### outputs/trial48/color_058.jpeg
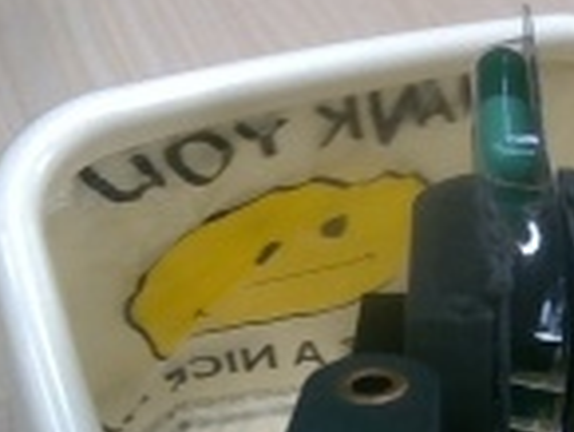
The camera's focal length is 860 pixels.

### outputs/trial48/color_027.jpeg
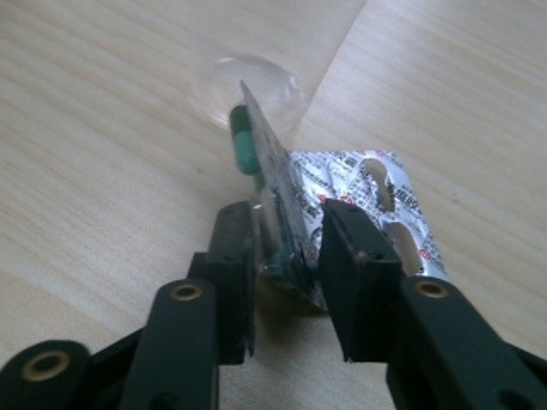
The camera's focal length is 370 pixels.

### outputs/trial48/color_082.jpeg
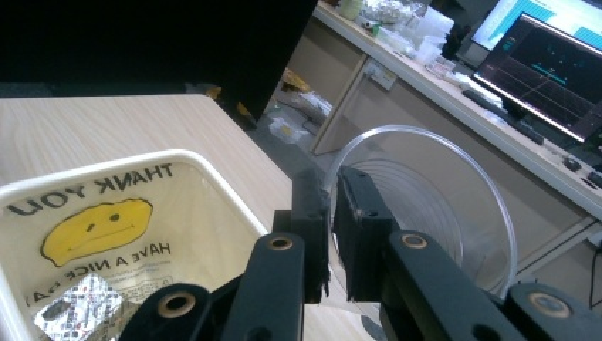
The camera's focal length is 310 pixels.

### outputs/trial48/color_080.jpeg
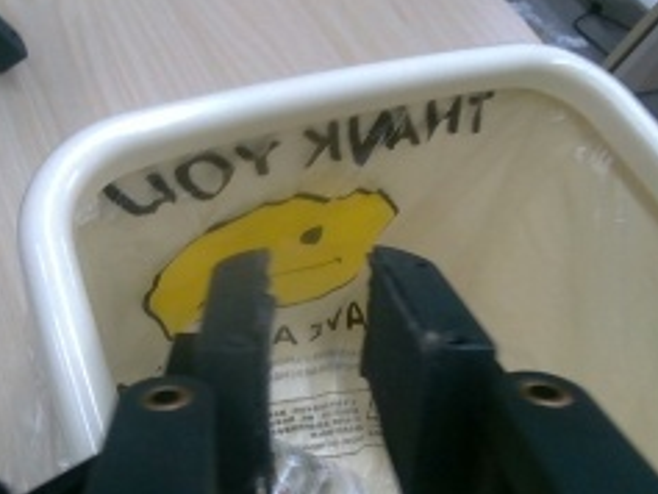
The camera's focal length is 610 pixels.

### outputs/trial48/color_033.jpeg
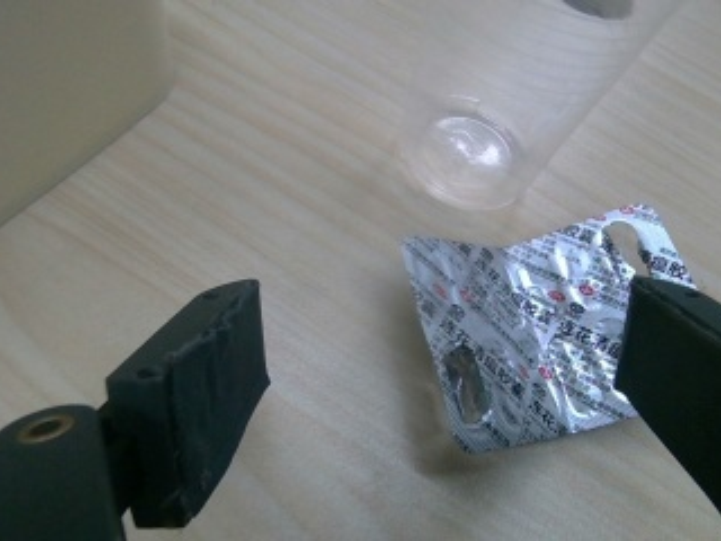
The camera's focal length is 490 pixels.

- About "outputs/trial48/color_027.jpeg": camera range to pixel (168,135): 0.137 metres
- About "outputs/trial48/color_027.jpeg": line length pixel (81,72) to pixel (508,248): 0.181 metres
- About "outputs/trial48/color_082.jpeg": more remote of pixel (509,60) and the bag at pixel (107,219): pixel (509,60)
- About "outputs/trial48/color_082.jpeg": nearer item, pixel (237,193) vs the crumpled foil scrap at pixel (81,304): the crumpled foil scrap at pixel (81,304)
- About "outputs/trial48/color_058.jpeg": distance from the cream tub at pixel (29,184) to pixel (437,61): 0.090 metres
